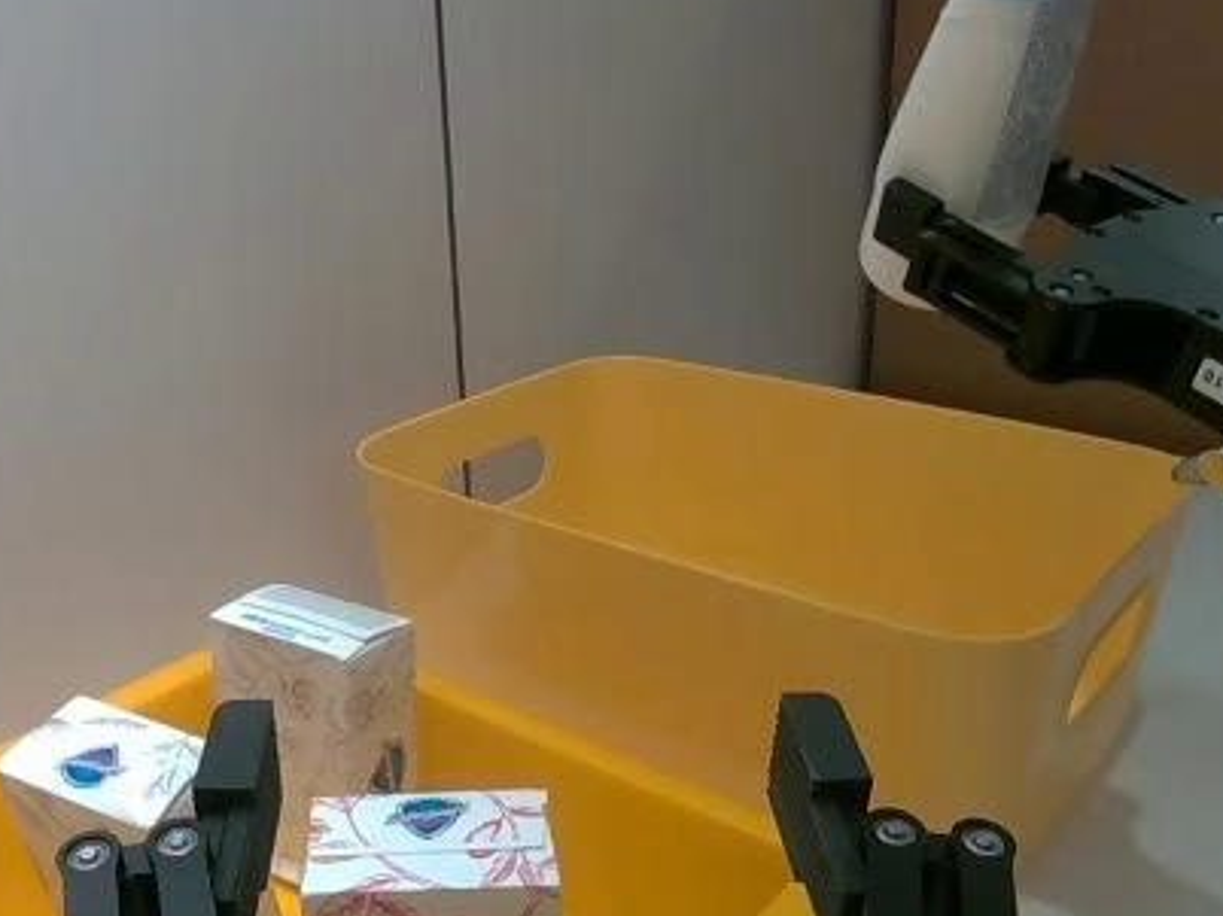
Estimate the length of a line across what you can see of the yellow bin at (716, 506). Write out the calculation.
Real size ≈ 29.9 cm
Opposite edges: (375, 521), (1136, 657)
Size in the image = √((1136 − 375)² + (657 − 521)²) = 773 px
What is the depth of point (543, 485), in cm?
62.1
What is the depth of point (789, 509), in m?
0.596
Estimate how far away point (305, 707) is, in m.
0.392
